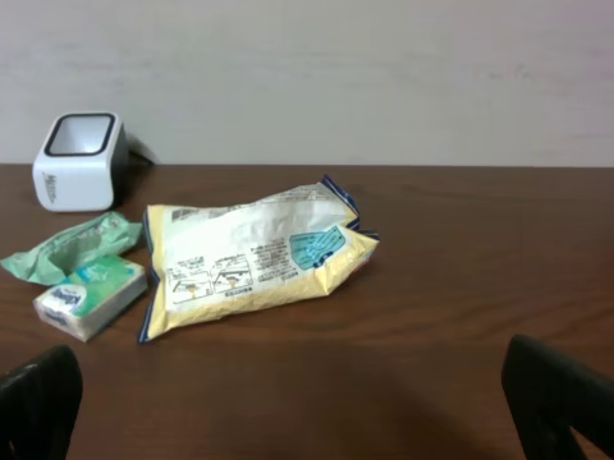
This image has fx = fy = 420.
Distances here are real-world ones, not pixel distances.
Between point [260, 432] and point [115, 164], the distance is 14.4 inches.
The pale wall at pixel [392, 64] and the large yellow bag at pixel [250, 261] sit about 13.9 inches from each other.
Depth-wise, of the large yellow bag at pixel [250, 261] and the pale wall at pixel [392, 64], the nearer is the large yellow bag.
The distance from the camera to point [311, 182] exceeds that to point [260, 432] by 12.0 inches.
